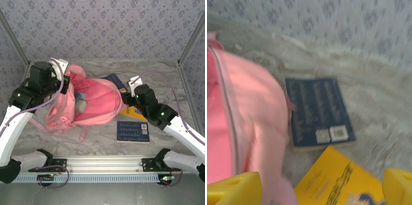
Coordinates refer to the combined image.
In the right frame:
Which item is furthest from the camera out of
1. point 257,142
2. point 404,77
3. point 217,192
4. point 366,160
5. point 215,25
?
point 215,25

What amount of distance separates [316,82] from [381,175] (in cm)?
25.7

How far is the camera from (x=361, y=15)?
1.692 ft

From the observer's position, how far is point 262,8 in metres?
0.61

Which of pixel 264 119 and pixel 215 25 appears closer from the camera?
pixel 264 119

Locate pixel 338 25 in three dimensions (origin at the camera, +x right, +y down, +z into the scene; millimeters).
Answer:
(83, -220, 559)

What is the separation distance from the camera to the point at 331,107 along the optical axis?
447 millimetres

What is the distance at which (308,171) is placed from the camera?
351mm

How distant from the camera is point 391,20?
495mm

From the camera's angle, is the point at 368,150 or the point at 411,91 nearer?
the point at 368,150

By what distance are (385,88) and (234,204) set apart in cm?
48.9

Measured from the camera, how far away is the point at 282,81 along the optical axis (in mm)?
499

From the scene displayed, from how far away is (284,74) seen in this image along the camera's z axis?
517 millimetres

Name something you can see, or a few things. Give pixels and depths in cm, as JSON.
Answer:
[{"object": "bag", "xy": [207, 134], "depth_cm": 29.6}, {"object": "yellow book", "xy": [344, 189], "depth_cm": 33.5}]

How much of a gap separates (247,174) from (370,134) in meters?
0.37

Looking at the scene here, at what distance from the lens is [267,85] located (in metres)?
0.22

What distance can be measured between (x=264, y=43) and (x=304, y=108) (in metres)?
0.27

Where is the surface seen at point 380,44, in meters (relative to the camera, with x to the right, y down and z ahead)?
(0.202, -0.165, 0.557)
